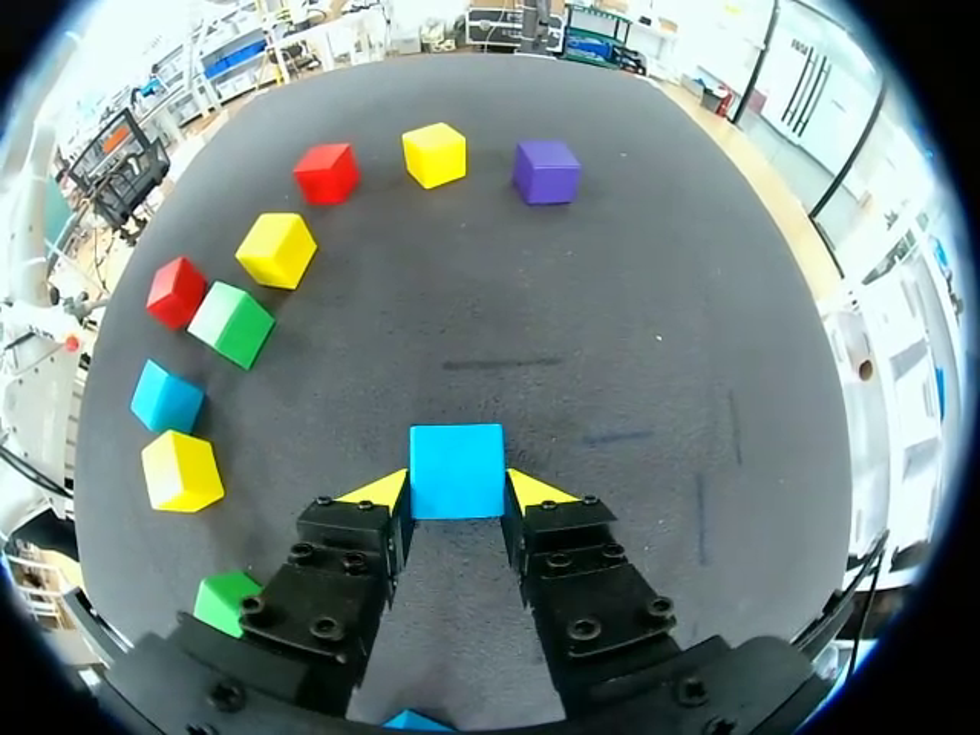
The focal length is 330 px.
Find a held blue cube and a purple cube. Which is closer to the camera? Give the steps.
Held blue cube: at (457, 464), depth ≈ 10.0 cm
Purple cube: at (547, 170), depth ≈ 15.5 cm
Depths: 10.0 < 15.5
Answer: held blue cube
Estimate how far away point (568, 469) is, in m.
0.12
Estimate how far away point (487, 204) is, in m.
0.18
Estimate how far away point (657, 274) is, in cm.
16.0
